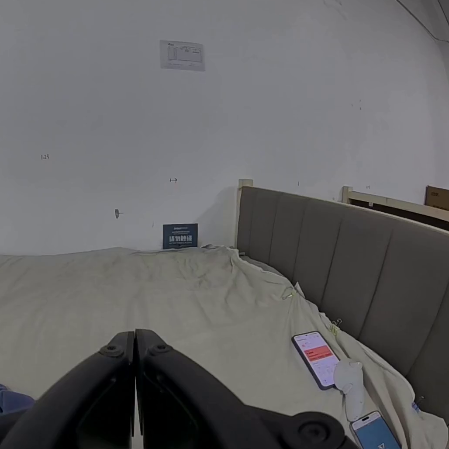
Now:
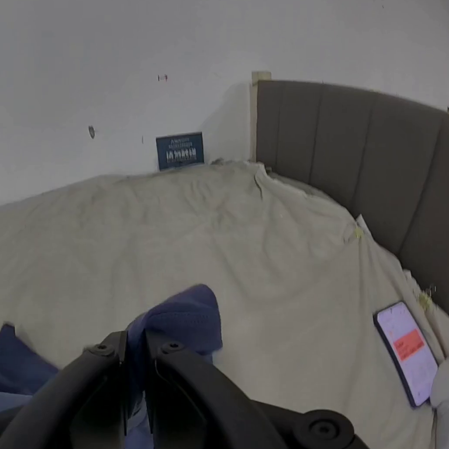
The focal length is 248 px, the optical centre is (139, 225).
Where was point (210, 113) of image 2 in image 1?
[205, 209]
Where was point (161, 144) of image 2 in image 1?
[166, 229]
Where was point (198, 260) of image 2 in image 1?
[182, 303]
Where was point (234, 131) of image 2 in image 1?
[222, 223]
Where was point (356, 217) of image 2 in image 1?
[294, 283]
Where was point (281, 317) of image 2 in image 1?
[228, 333]
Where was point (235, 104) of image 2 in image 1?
[224, 203]
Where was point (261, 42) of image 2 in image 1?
[249, 154]
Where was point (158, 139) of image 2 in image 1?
[164, 226]
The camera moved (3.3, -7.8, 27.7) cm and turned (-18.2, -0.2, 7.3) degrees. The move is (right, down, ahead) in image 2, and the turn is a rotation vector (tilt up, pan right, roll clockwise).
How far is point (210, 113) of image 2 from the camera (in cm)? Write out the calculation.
In image 1: (205, 209)
Lens distortion: too large to triangulate
Depth by eye ≈ 83.2 cm
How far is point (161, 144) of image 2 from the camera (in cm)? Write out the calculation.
In image 1: (166, 229)
Lens distortion: small
With the camera's turn undone = (166, 229) rotated by (18.2, 0.2, -7.3) degrees = (163, 144)
Shift in x = 163 - 161 = 2 px, too small to triangulate
Depth by eye ≈ 87.2 cm
